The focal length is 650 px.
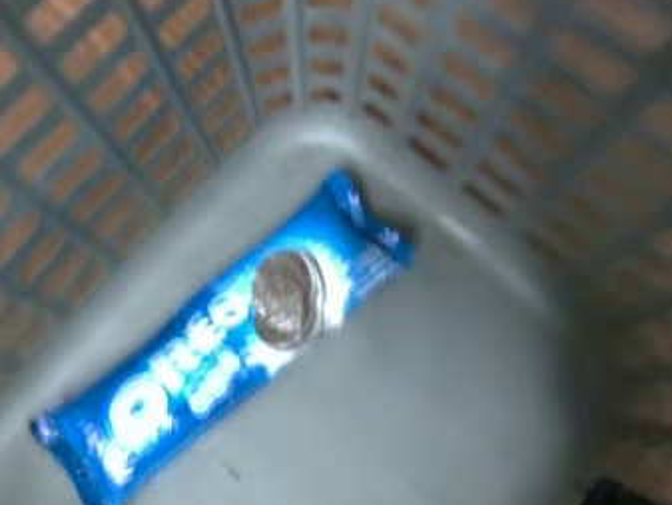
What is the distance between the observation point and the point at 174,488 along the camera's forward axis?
30.9 centimetres

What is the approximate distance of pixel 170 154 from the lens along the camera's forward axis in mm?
294

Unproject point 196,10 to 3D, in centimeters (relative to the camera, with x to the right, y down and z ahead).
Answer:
(-5.3, -9.1, 24.5)

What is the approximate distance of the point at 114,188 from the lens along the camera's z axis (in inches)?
10.85

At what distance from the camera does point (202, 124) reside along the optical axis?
298 millimetres

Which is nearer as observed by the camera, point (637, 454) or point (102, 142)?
point (102, 142)

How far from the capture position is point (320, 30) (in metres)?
0.295

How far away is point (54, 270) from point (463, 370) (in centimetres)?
19.9

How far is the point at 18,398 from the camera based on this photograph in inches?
12.40

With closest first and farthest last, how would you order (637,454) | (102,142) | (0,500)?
(102,142), (637,454), (0,500)

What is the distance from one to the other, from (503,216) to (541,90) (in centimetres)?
8.6

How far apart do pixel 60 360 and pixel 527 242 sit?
0.240 m

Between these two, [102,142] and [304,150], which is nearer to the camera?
[102,142]

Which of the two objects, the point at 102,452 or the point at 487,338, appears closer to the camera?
the point at 102,452

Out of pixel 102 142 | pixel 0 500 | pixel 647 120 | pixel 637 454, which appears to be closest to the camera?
pixel 647 120

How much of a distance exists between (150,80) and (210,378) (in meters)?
0.138

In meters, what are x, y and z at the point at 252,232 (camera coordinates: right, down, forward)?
(-0.046, -0.010, 0.344)

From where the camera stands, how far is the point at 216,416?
0.986 ft

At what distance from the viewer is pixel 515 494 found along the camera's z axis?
1.006ft

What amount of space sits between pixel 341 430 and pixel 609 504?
0.770ft

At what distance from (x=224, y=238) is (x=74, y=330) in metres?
0.091

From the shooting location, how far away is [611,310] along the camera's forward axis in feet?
1.005

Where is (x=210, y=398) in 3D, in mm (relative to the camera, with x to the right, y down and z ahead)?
(-60, 69, 300)
